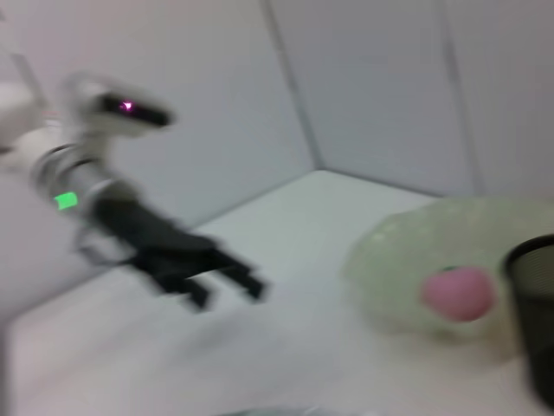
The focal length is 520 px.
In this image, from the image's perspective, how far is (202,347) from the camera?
591mm

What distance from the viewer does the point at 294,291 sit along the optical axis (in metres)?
0.636

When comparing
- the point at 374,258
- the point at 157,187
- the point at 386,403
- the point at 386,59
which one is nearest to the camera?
the point at 386,403

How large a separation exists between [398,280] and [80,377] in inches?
15.10

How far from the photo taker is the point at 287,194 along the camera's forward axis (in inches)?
37.92

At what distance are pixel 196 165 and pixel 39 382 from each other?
429 millimetres

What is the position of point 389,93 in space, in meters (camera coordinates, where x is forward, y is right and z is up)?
(0.745, 0.152, 0.164)

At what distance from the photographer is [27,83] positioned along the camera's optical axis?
78.6 cm

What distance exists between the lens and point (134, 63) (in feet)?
2.763

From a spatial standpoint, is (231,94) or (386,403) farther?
(231,94)

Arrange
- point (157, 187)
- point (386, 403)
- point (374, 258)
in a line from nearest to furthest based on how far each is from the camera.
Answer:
point (386, 403) < point (374, 258) < point (157, 187)

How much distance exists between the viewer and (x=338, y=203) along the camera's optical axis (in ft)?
2.790

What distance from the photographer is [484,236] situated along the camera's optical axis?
567 mm

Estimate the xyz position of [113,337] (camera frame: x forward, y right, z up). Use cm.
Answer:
(68.0, -21.8, -16.5)

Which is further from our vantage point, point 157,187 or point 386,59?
point 157,187

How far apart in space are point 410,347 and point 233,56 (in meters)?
0.612

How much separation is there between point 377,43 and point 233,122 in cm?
31.7

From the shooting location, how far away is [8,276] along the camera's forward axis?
0.840 m

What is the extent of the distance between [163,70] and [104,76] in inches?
3.65

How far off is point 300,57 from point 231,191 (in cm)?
26.8

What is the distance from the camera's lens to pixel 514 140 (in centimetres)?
59.1

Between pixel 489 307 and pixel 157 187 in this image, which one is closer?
pixel 489 307

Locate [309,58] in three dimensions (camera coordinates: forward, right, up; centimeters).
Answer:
(88.6, 4.5, 25.4)
